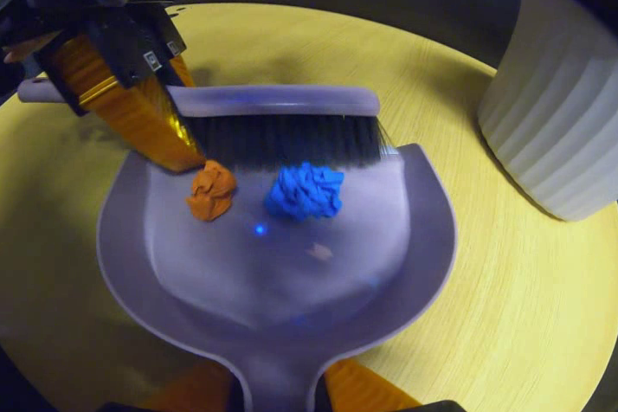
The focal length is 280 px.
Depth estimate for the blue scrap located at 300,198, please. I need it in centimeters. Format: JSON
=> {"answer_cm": 15.9}
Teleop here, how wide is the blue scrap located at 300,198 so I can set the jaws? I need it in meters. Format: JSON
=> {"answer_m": 0.041}
